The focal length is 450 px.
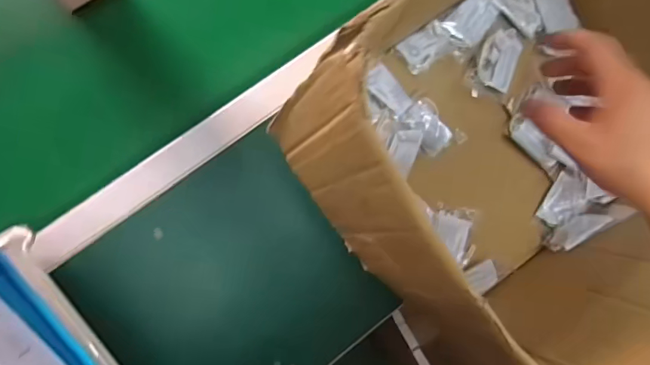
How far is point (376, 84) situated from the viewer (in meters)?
0.556

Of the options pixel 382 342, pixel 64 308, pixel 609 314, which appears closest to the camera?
pixel 609 314

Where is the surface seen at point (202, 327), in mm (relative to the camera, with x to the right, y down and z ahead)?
(-158, 188, 581)

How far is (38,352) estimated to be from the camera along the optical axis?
0.400 metres

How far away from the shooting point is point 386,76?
1.867ft

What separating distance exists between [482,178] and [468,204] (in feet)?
0.132

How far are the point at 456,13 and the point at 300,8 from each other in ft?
0.699

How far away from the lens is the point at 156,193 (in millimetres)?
554

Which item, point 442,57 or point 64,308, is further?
point 442,57

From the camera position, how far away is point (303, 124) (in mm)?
382

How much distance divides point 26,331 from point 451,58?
1.836 feet

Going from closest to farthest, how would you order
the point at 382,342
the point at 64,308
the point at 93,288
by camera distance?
the point at 64,308, the point at 93,288, the point at 382,342

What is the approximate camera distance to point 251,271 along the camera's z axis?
0.600m

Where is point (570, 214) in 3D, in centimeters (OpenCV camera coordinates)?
(33.0, 4.3, 60.3)

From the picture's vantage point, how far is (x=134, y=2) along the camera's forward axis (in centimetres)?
56.0

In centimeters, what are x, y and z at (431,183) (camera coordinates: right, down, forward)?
(14.9, 0.1, 62.5)

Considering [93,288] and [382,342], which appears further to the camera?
[382,342]

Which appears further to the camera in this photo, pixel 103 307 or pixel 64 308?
pixel 103 307

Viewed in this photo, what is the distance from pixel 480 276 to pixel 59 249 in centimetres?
49.6

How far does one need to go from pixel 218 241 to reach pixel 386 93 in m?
0.291

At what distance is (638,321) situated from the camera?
39.0 cm

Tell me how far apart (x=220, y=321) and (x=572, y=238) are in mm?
461

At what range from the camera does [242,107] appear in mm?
561
